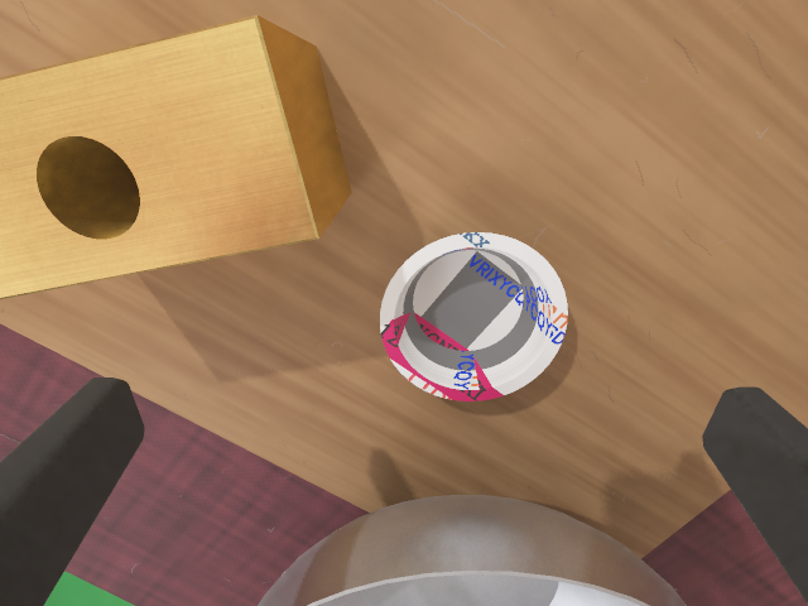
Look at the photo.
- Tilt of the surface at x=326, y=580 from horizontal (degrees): 88 deg
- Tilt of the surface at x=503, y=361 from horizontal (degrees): 70 deg
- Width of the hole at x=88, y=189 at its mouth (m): 0.02 metres
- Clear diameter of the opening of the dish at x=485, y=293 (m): 0.05 metres
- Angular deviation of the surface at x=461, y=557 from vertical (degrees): 2 deg
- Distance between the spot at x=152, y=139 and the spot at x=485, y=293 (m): 0.10 metres
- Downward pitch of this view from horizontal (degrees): 67 deg
